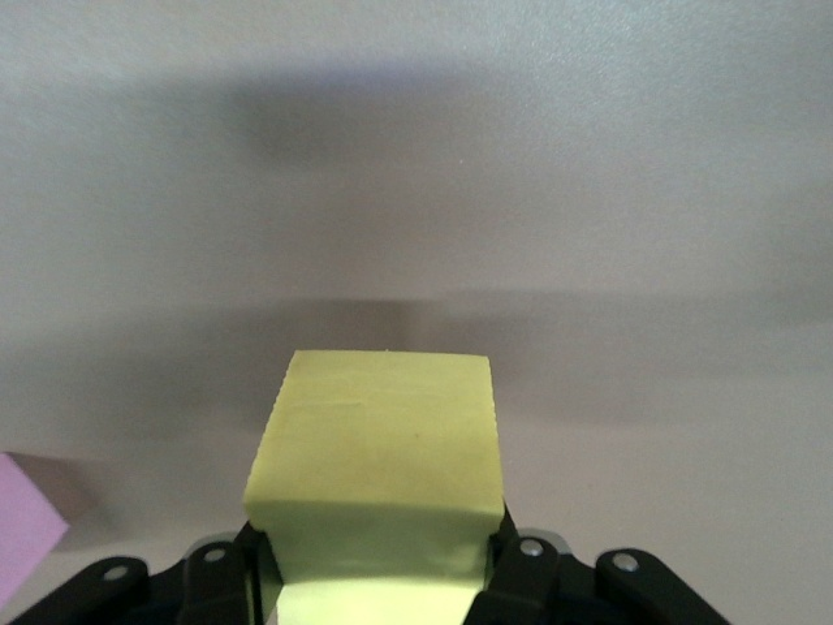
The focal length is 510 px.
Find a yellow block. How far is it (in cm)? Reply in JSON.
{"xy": [374, 488], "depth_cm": 11.9}
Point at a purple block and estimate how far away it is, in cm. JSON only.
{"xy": [33, 526], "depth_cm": 28.2}
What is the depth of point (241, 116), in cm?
19.5
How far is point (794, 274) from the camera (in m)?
0.21
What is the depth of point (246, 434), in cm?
26.7
